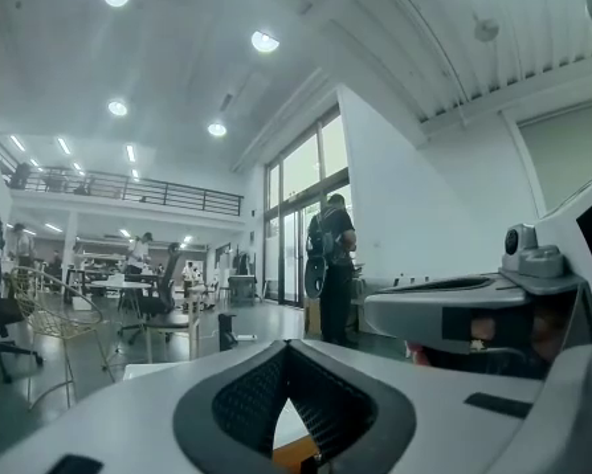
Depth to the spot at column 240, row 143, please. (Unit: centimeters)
about 596 cm
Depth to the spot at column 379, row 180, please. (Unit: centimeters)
about 279 cm
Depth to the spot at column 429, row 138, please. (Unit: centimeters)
about 218 cm
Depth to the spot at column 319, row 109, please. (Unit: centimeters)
about 421 cm
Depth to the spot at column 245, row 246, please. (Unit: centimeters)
about 562 cm
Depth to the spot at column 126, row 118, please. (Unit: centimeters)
about 421 cm
